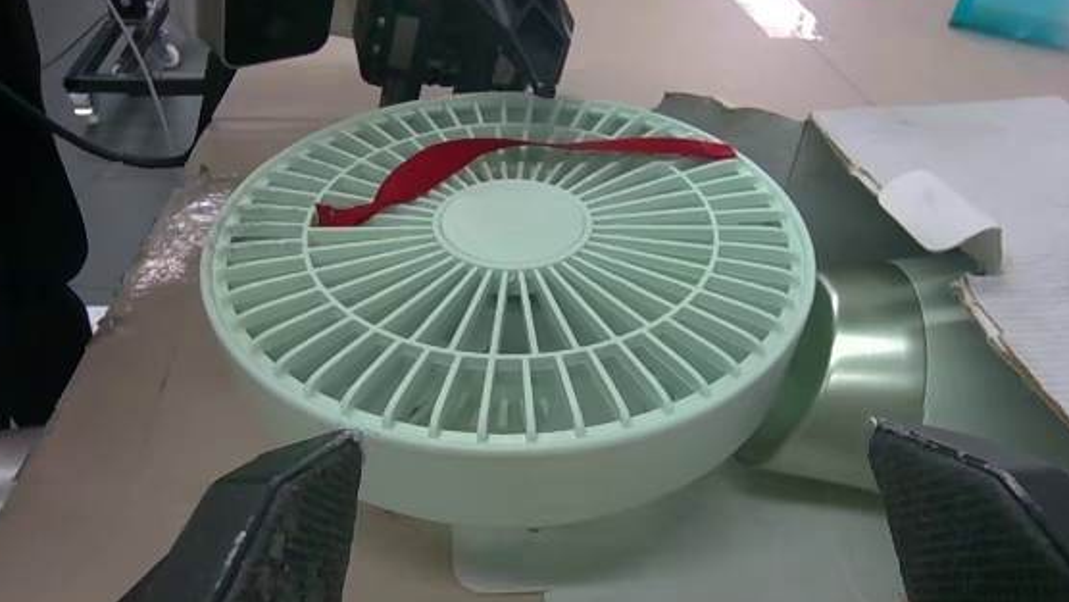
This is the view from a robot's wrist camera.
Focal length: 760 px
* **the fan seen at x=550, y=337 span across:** 12 cm.
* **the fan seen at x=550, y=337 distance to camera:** 15 cm.
